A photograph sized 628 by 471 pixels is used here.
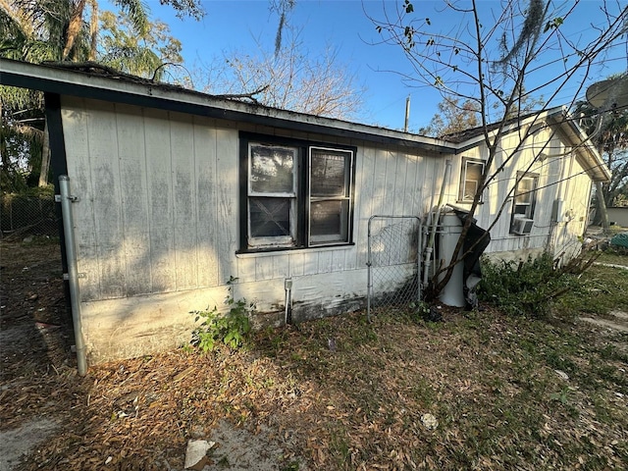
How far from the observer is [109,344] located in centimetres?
277

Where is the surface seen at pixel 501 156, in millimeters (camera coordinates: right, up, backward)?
(3851, 1619, -5750)

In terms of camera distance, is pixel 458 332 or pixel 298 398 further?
pixel 458 332

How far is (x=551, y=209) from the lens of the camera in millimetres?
6949

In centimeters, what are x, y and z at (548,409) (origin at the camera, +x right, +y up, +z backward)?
(201, -150, -241)

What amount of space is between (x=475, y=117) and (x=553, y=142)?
1195cm

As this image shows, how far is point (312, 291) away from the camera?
153 inches

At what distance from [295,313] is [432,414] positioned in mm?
1971

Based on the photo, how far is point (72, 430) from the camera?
203cm

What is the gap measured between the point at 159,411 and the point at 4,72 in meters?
2.80

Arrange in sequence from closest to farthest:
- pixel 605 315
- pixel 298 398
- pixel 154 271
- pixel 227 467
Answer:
pixel 227 467
pixel 298 398
pixel 154 271
pixel 605 315

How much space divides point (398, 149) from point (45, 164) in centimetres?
1407

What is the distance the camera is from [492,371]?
2953 mm

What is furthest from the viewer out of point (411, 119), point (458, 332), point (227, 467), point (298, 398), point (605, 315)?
point (411, 119)

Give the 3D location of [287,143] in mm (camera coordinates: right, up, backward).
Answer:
(-326, 1108, -3387)

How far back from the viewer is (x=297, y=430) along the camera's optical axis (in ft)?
7.01

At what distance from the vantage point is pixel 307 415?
7.47 ft

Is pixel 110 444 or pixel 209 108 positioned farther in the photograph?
pixel 209 108

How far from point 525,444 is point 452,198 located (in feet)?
12.2

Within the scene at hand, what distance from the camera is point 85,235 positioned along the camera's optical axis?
8.47 feet

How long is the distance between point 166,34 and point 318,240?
1815cm

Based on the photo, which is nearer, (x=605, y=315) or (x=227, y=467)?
(x=227, y=467)

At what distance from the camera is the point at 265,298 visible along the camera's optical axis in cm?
355
